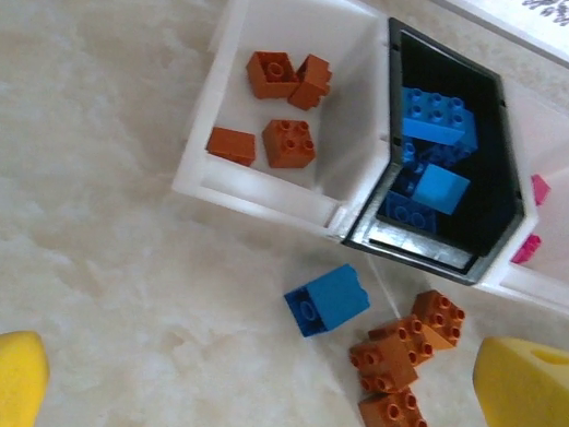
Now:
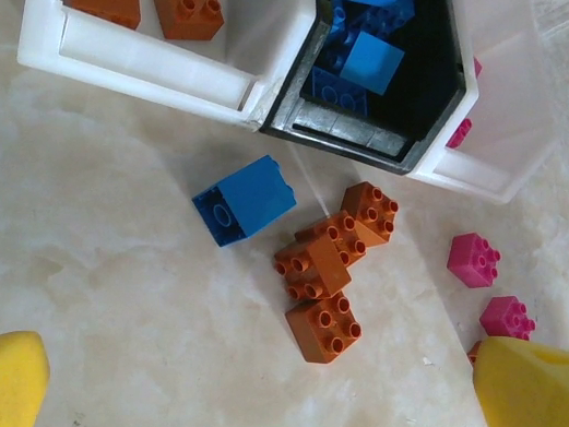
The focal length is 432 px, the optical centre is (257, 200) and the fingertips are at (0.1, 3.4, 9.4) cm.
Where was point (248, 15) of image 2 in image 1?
[335, 149]
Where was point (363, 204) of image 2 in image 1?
[431, 310]
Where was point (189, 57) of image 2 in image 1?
[288, 186]
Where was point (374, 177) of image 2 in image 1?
[442, 286]
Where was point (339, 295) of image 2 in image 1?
[406, 391]
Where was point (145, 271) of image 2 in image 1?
[244, 351]
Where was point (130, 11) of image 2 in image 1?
[248, 152]
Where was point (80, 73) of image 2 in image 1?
[210, 197]
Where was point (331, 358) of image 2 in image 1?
out of view
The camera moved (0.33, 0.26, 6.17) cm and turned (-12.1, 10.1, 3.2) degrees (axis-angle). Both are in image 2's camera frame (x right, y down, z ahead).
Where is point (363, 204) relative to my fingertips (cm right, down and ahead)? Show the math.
Match in image 1: (431, 310)
Lens distortion: small, but the shift is too small to rely on once the turn is undone
Depth by eye ≈ 28.1 cm
Right of the camera = (x - centre x) · depth / focal length = (363 - 257) · 28.1 / 432 = 6.9 cm
Down from the camera = (y - centre y) · depth / focal length = (204 - 200) · 28.1 / 432 = 0.3 cm
Offset = (right, down, depth) - fingertips = (6.9, 0.3, 28.1) - (0.1, 3.4, 9.4) = (6.8, -3.1, 18.7) cm
Would closing now pinch that exact spot? no
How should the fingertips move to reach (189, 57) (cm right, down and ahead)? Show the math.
Match in image 1: (288, 186)
Lens distortion: small
Without the rotation = (288, 186) rotated by (12.1, -10.1, -3.2) degrees = (208, 93)
Parallax in y = 93 - 57 = 36 px
Pixels from centre = 93 - 200 = -107 px
Depth = (focal length · move down - pixels from centre · move ahead) / parallax = (432 · 0.26 - (-107) · 6.17) / 36 = (112.32 - (-660.19)) / 36 = 772.51 / 36 = 21.5 cm
Right of the camera = (x - centre x) · depth / focal length = (189 - 257) · 21.5 / 432 = -3.4 cm
Down from the camera = (y - centre y) · depth / focal length = (57 - 200) · 21.5 / 432 = -7.1 cm
Offset = (right, down, depth) - fingertips = (-3.4, -7.1, 21.5) - (0.1, 3.4, 9.4) = (-3.5, -10.5, 12.1) cm
Would closing now pinch that exact spot? no
